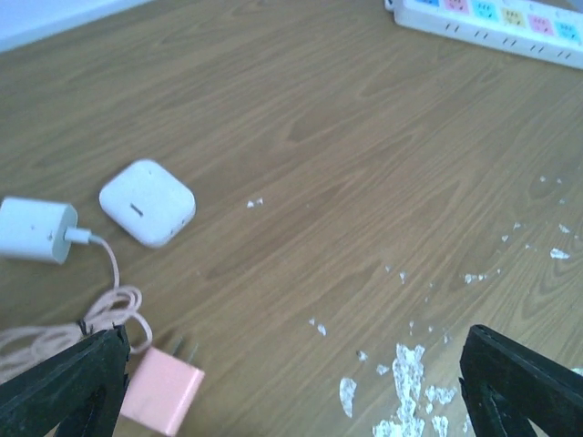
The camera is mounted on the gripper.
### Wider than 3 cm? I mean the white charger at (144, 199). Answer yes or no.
yes

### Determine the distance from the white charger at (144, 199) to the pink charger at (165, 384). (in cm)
14.0 cm

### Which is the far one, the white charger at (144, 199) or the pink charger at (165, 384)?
the white charger

